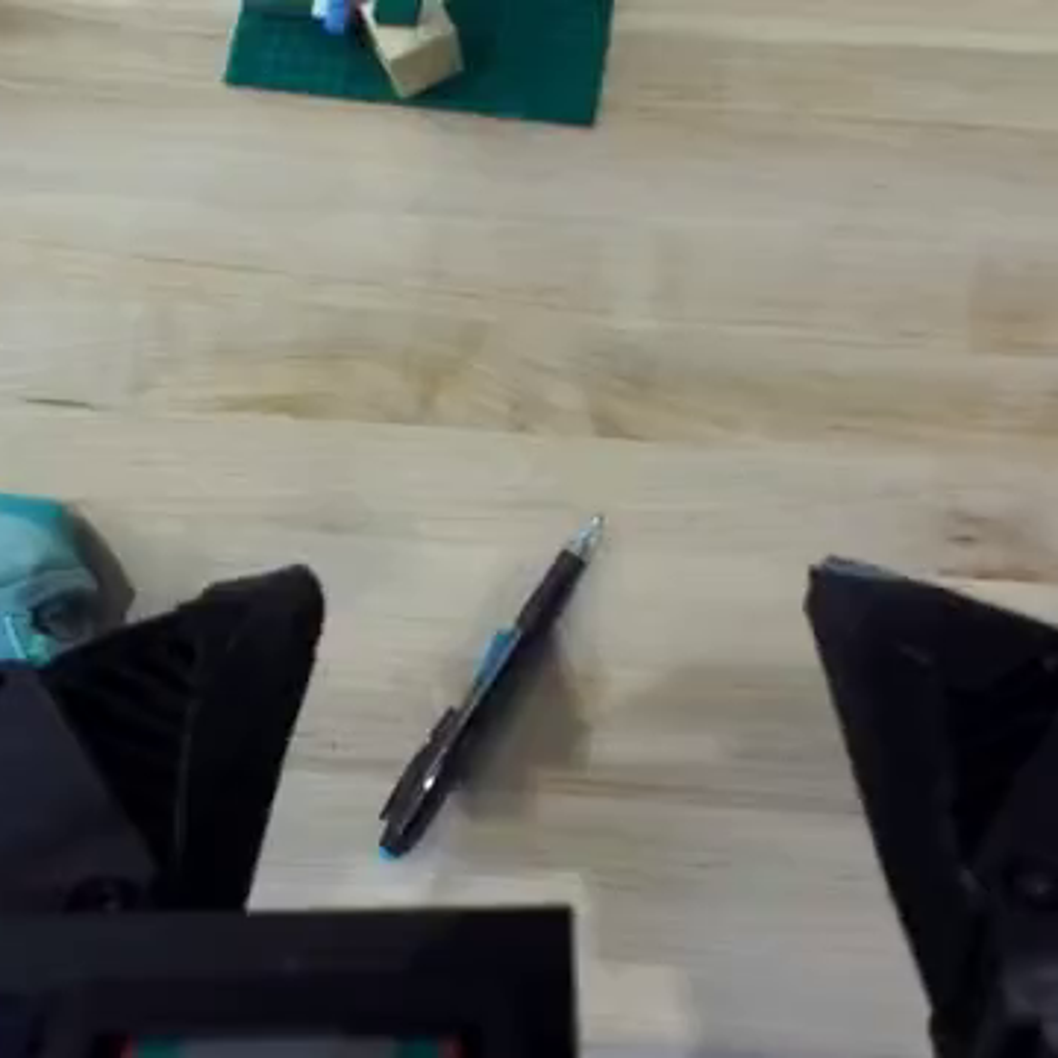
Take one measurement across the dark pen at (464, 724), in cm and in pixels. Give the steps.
Actual span ≈ 14.4 cm
Edges: (383, 847), (601, 519)
Span in the image = √((601 − 383)² + (847 − 519)²) = 394 px
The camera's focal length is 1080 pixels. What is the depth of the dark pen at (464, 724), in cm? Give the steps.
Distance = focal length × actual span / span in the image = 1080 × 14.4 / 394 = 39.5 cm
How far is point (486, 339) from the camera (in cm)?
43.1
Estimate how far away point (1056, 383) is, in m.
0.419
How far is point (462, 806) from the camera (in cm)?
39.3
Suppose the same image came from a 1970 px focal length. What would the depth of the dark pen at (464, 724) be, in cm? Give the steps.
Distance = focal length × actual span / span in the image = 1970 × 14.4 / 394 = 72.0 cm
